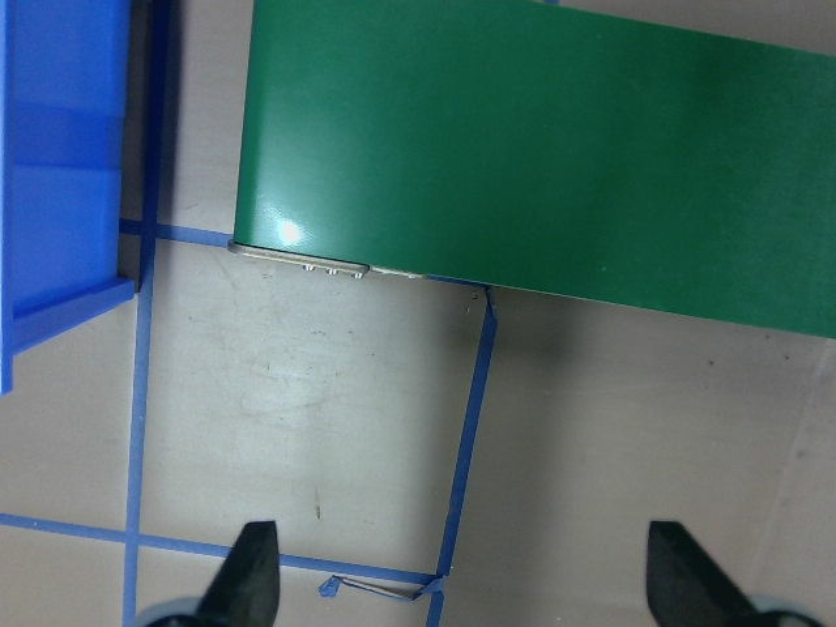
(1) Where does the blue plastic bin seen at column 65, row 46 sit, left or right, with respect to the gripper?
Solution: left
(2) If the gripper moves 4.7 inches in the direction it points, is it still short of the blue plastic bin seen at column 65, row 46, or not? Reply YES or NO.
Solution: YES
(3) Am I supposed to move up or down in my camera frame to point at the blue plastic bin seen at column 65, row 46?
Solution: up
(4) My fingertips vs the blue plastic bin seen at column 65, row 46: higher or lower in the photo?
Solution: lower
